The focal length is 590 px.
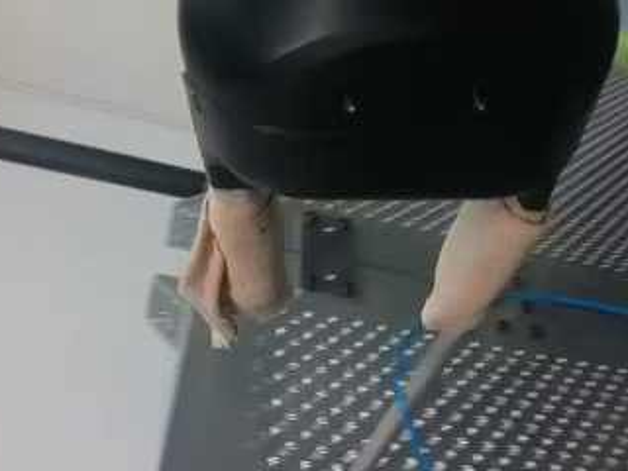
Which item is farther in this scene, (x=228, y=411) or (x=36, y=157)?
(x=36, y=157)

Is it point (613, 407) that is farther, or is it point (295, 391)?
point (613, 407)

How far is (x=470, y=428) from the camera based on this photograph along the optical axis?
0.412 meters

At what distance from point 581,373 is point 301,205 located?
0.277m

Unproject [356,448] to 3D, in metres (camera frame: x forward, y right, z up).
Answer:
(0.375, 0.027, -0.135)

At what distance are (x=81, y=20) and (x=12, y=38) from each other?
7.59 inches

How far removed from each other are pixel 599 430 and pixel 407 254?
0.680ft

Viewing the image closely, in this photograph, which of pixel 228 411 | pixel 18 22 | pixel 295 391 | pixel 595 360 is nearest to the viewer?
pixel 228 411

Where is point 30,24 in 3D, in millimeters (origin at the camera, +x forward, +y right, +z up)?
(1564, -722, 537)

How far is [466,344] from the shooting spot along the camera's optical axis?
0.470m

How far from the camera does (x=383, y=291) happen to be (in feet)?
1.612

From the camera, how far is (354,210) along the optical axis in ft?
1.839

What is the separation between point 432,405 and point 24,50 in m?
1.576

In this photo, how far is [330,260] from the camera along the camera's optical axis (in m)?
0.494

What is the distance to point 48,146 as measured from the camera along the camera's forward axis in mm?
553

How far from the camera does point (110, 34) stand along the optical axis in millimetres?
1580

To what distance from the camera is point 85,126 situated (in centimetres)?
160.9

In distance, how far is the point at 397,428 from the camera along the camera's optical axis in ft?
1.295

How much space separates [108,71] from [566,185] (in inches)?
51.87

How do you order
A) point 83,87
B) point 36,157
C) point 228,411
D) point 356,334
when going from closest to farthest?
point 228,411
point 356,334
point 36,157
point 83,87

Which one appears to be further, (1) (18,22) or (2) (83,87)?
(2) (83,87)

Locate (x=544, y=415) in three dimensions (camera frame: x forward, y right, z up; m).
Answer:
(0.439, 0.173, -0.134)

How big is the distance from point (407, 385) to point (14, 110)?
1.481m
